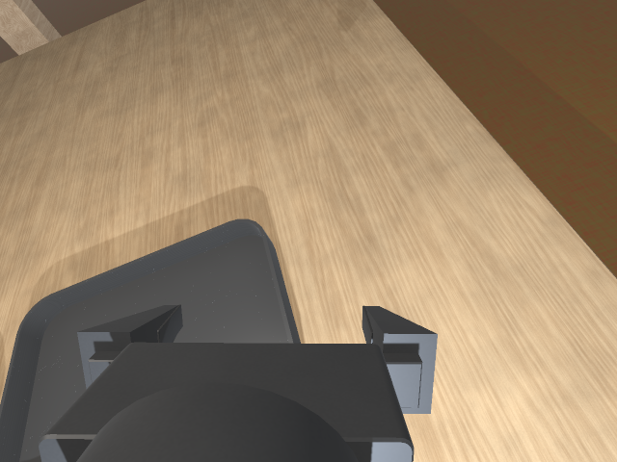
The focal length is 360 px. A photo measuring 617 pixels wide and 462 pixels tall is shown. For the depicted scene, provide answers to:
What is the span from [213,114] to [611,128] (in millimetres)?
1159

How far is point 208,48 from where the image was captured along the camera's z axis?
707mm

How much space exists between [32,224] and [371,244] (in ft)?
1.676

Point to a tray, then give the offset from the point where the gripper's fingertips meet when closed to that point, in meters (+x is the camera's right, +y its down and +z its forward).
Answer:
(180, 272), offset (-0.129, 0.009, 0.248)

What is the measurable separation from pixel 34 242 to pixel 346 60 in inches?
21.04

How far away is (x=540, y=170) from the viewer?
1.054 metres

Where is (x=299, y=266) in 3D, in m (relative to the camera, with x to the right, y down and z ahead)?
(-0.010, 0.037, 0.380)

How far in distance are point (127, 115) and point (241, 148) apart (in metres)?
0.280

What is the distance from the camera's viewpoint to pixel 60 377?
1.245ft

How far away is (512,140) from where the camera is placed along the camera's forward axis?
1.140 m

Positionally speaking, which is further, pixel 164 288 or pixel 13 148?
pixel 13 148

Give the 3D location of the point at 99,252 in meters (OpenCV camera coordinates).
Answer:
(-0.272, 0.028, 0.472)

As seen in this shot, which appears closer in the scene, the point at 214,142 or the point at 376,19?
the point at 214,142

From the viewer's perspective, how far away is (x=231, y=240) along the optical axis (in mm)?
418

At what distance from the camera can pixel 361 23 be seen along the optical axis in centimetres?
60.9

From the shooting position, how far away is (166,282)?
411 millimetres

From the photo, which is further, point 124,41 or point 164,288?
point 124,41

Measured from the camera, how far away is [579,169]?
40.25 inches
